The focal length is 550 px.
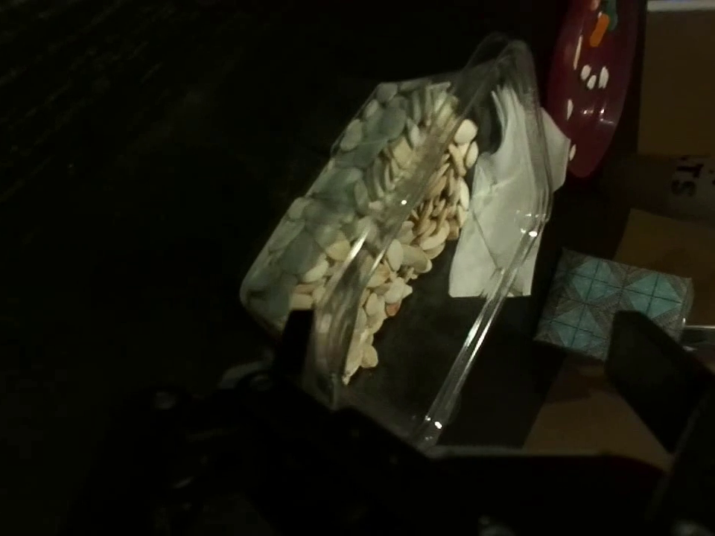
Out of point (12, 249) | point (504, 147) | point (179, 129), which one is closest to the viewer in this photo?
point (12, 249)

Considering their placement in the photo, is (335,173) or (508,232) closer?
(335,173)

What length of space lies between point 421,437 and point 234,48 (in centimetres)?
19.1

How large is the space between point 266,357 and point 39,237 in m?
0.118

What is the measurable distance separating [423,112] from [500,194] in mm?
171

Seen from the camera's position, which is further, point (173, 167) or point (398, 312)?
point (398, 312)

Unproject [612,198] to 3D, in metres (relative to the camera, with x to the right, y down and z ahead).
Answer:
(0.310, -0.085, 0.665)

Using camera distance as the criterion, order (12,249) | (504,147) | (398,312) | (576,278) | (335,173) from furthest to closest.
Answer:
(576,278) → (504,147) → (398,312) → (335,173) → (12,249)

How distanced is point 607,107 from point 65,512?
1.861 feet

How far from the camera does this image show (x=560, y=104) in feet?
1.517

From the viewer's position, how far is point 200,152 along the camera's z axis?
0.197 meters

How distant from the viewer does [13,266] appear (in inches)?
6.17

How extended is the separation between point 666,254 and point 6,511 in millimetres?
847

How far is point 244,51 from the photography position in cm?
20.2

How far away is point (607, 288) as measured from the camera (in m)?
0.563

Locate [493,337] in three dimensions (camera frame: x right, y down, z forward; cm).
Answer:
(12.3, 6.3, 49.5)

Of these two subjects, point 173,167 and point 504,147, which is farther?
point 504,147

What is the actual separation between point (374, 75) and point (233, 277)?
121 millimetres

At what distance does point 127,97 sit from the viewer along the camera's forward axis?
171mm

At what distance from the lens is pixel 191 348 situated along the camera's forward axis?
0.709ft

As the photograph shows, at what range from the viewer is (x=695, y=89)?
0.876 meters

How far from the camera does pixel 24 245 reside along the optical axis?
158 millimetres

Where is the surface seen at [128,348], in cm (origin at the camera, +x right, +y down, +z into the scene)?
(-8.1, 2.8, 19.3)
